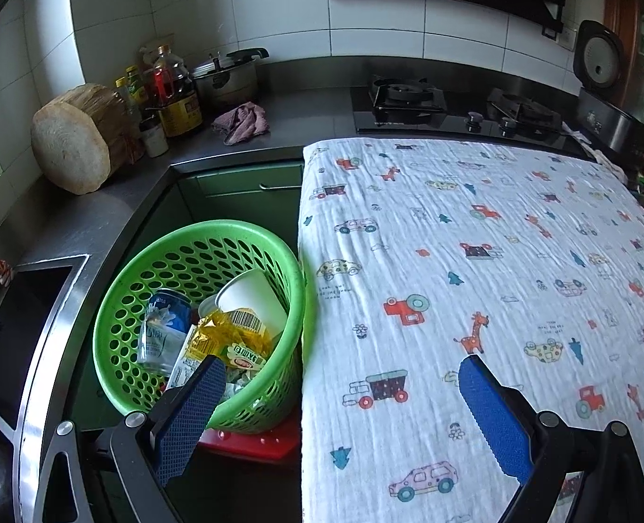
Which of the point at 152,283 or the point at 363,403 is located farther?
the point at 152,283

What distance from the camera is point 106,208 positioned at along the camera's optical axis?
0.509m

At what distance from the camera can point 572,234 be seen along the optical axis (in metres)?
0.313

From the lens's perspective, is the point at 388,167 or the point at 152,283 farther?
the point at 388,167

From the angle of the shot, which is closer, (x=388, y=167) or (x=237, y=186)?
(x=388, y=167)

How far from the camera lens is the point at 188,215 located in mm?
685

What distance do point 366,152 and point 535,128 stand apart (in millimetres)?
625

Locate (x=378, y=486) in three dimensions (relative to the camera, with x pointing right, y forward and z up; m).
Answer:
(0.038, 0.163, -0.165)

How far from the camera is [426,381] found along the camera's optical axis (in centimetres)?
21.7

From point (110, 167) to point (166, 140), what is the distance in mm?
181

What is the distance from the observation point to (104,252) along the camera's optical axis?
40.5cm

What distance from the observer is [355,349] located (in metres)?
0.246

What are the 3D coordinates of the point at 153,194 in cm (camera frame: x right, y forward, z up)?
(-36.1, 53.5, 14.6)

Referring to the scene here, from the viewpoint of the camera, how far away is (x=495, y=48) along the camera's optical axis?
2.316 feet

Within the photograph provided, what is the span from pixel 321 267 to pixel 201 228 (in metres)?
0.176

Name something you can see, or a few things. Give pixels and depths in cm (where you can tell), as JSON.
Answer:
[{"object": "wooden block", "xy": [76, 140]}, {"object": "green perforated basket", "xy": [118, 301], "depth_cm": 31.1}, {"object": "gas hob", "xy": [458, 109], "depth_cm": 70.4}, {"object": "yellow wrapper", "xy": [233, 334], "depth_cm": 26.2}, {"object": "pot", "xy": [227, 78], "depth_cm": 69.7}, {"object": "table", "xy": [504, 255], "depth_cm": 29.9}]

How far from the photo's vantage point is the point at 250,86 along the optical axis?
2.567ft

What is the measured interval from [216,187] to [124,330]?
1.392ft
